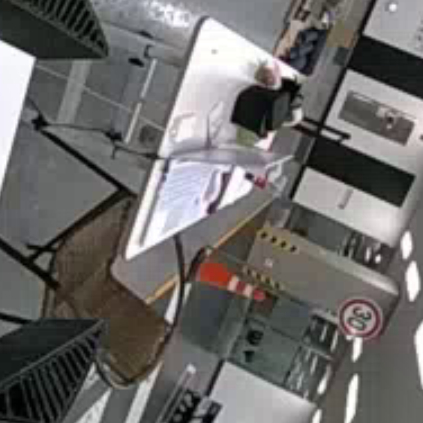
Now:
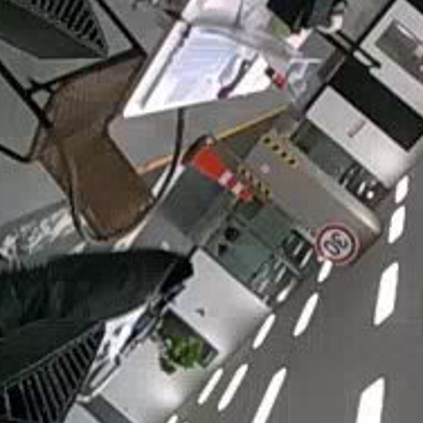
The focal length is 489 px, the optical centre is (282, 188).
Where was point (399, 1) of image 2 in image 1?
[348, 73]
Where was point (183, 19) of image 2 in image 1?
[160, 157]
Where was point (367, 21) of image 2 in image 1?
[325, 100]
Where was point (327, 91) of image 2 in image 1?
[307, 172]
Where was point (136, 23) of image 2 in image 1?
[114, 164]
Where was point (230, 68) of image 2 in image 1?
[213, 184]
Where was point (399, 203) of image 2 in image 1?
[408, 260]
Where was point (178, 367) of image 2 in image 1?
out of view
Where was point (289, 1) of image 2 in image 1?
[249, 111]
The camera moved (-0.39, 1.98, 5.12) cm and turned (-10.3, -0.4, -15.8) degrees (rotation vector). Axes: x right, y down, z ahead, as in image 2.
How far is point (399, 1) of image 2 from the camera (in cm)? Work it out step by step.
In image 1: (348, 73)
Lens distortion: small
Corrected for the turn = (348, 73) rotated by (10.3, 0.4, 15.8) degrees = (398, 1)
Shift in x = 398 - 399 = -1 px, too small to triangulate
Depth by eye ~ 820.2 cm
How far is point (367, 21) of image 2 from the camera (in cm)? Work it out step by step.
In image 1: (325, 100)
Lens distortion: small
Corrected for the turn = (325, 100) rotated by (10.3, 0.4, 15.8) degrees = (366, 23)
Shift in y = 23 - 21 = 2 px, too small to triangulate
Depth by eye ~ 827.7 cm
